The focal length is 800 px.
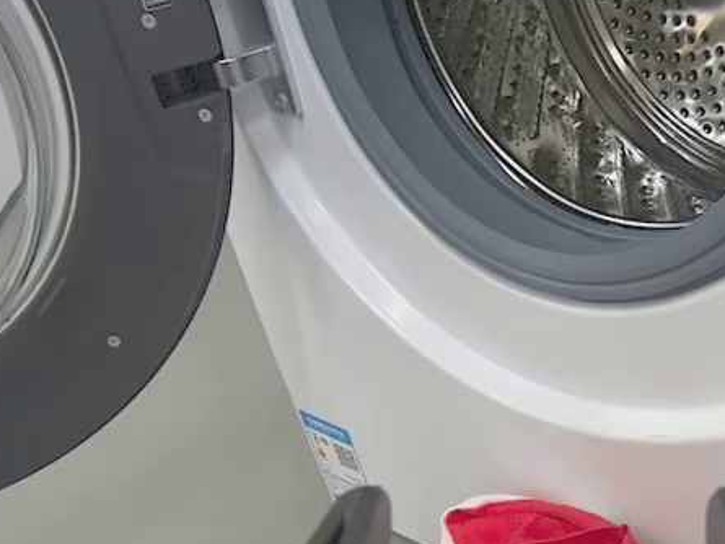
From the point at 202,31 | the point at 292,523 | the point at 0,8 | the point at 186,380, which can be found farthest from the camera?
the point at 186,380

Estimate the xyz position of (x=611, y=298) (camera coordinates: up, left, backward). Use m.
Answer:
(-0.014, -0.130, -0.402)

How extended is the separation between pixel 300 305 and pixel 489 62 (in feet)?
0.818

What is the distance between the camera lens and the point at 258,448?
88.8 cm

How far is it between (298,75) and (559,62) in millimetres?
256

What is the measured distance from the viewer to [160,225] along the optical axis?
19.91 inches

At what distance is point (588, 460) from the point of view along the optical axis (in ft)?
1.450

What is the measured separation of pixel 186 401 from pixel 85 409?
50.5 centimetres

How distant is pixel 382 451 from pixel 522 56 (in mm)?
339

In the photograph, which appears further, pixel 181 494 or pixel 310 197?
pixel 181 494

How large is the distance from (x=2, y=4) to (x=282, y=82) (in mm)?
153

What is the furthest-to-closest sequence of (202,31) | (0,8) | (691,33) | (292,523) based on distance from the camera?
(292,523) → (691,33) → (202,31) → (0,8)

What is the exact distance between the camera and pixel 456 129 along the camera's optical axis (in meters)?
0.510

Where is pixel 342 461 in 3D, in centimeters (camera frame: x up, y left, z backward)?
(-16.2, 1.6, -67.0)

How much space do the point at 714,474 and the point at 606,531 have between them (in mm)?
64

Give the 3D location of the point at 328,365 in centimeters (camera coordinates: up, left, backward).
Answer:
(-7.3, 2.5, -60.9)

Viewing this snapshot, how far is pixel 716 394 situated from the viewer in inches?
14.64

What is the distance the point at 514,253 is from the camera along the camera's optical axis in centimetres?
44.2

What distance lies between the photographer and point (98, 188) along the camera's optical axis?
0.483 m

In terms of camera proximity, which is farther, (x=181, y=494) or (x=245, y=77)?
(x=181, y=494)

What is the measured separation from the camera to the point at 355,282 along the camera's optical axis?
53.3cm

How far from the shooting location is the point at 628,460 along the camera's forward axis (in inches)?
16.43

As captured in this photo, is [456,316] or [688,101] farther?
[688,101]
